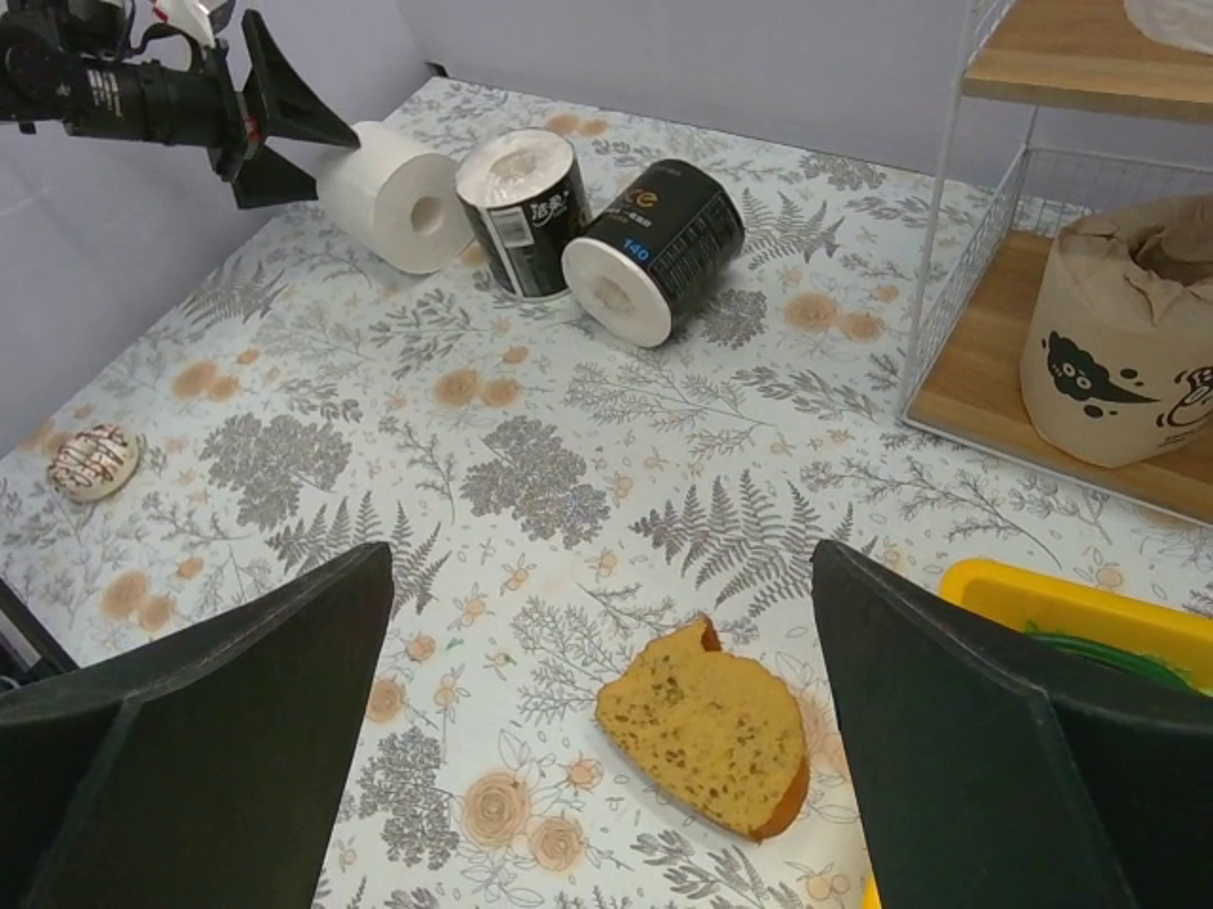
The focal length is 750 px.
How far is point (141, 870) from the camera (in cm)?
7.1
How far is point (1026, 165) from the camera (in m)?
0.537
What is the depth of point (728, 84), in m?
0.701
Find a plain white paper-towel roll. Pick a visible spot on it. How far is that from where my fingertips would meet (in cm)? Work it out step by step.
Where the fingertips would meet: at (600, 558), depth ≈ 14.9 cm
Plain white paper-towel roll: at (385, 190), depth ≈ 61.8 cm
Forward = object depth - fingertip depth = 61.8 - 14.9 = 46.9 cm
Right of the fingertips ≈ -18.3 cm
Down from the fingertips ≈ -24.7 cm
Straight-line distance = √(forward² + right² + down²) = √(46.9² + (-18.3)² + (-24.7)²) = 56.1 cm
